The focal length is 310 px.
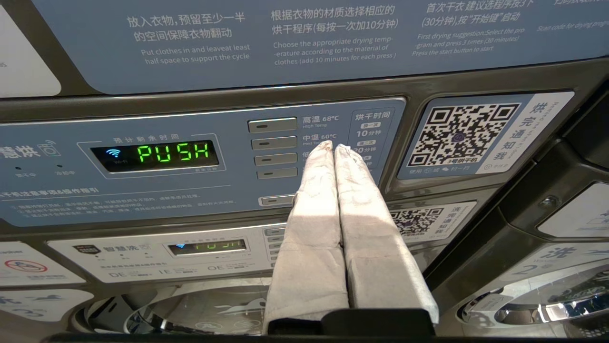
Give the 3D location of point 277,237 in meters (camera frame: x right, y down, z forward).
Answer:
(-0.028, 0.062, 0.311)

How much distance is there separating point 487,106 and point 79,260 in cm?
37.4

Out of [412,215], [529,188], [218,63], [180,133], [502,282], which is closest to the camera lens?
[218,63]

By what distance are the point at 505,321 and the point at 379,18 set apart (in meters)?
0.889

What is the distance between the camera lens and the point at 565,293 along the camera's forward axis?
694 millimetres

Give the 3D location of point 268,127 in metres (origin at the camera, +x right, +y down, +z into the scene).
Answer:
(-0.022, -0.028, 0.183)

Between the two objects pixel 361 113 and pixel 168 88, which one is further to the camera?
pixel 361 113

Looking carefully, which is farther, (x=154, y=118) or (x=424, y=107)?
(x=424, y=107)

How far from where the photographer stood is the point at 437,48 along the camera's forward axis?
6.30 inches

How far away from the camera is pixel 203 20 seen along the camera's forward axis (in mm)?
132

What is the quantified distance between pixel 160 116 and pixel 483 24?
17.1 centimetres

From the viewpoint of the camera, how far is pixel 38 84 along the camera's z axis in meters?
0.144

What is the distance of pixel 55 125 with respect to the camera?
6.44 inches

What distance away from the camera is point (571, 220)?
1.204 ft

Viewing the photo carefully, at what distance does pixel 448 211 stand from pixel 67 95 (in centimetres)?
32.4

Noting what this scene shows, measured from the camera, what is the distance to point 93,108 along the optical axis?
158mm

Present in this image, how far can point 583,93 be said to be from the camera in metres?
0.208

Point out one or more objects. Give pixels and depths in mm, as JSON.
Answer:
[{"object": "QR code", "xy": [464, 133], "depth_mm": 223}, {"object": "green PUSH display", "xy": [173, 153], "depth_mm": 191}]
